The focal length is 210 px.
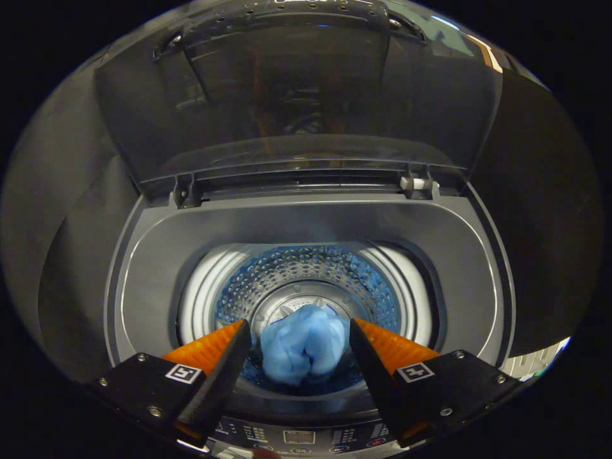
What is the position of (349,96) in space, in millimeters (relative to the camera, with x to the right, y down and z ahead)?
(34, -121, 130)

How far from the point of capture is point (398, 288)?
0.197 m

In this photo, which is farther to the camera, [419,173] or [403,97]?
[419,173]

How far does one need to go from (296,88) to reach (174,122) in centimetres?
11.2

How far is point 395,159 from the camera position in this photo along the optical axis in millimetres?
177

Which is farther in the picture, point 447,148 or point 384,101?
point 447,148

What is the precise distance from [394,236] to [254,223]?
147 mm

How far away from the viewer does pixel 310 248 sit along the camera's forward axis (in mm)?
216

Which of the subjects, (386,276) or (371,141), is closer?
(371,141)

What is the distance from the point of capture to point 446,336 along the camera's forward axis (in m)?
0.146

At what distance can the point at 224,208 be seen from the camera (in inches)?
7.05

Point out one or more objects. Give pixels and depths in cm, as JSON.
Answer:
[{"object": "raised lid", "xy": [299, 95], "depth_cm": 13.1}, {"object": "drum", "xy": [305, 287], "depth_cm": 20.6}, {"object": "washing machine", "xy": [309, 220], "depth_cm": 19.2}]

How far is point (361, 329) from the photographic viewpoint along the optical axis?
0.122 meters

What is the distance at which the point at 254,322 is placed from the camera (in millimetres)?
185

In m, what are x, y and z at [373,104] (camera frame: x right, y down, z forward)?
(0.055, -0.118, 0.135)

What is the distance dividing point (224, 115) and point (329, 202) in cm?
12.6

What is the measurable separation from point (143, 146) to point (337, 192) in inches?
8.19

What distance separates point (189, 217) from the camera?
181 millimetres
